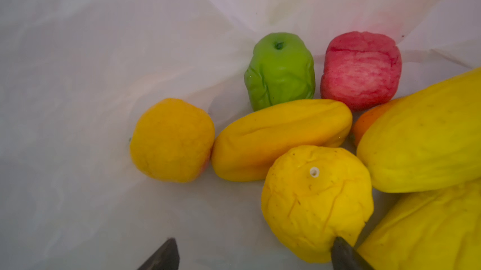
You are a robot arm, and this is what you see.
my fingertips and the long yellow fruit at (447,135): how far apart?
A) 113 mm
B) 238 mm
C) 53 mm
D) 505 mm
A
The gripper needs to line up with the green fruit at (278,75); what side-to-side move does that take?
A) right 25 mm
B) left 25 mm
A
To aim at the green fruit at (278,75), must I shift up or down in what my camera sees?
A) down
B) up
B
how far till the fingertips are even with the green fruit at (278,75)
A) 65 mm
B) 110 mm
B
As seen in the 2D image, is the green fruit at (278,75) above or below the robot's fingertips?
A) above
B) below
A
